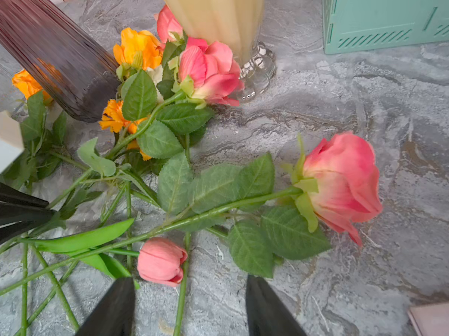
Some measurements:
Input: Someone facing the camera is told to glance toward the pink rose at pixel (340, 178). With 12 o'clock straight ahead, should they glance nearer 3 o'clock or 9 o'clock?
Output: 9 o'clock
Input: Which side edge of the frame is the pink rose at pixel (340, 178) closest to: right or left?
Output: Right
